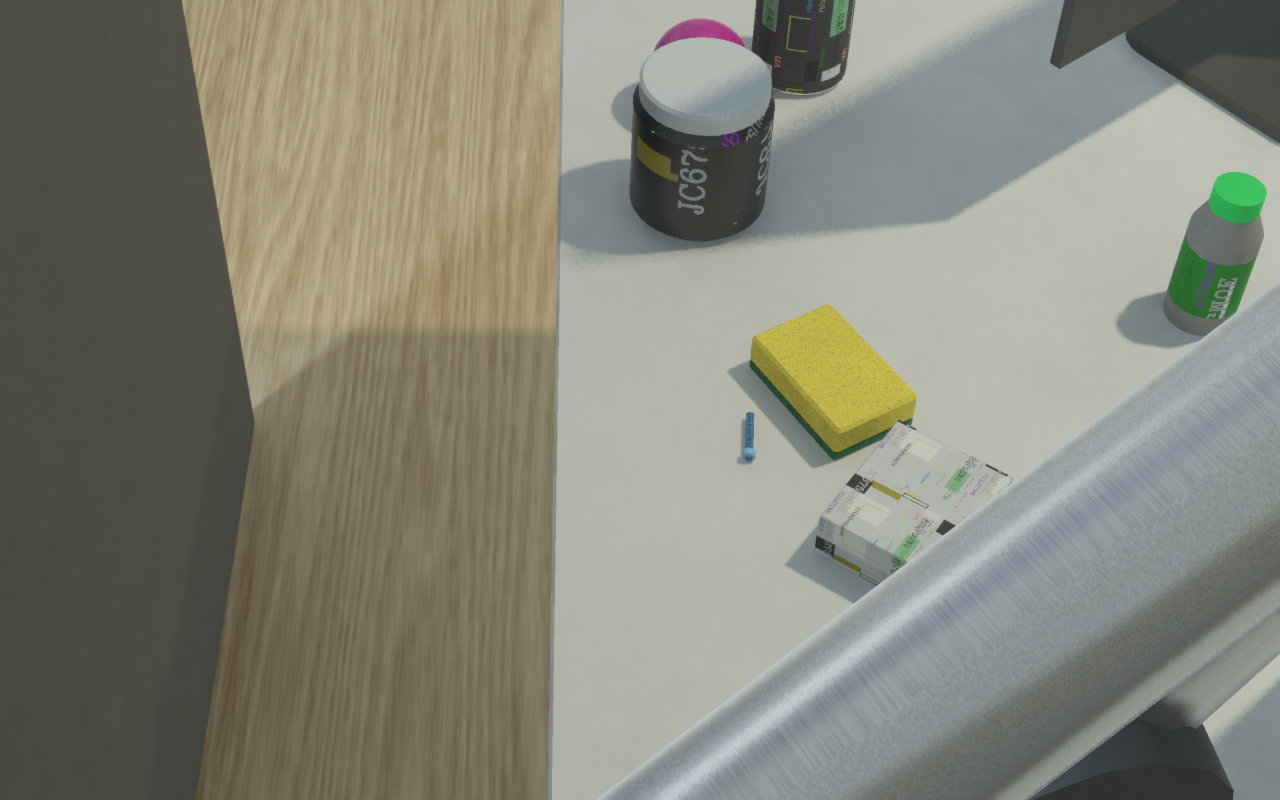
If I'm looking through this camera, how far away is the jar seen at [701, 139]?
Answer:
1148 millimeters
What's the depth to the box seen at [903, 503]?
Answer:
1031 millimeters
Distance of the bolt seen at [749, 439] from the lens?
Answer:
1093 millimeters
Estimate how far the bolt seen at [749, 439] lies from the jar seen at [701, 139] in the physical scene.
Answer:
188 millimeters
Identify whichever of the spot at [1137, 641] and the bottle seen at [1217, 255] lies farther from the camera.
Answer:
The bottle seen at [1217, 255]
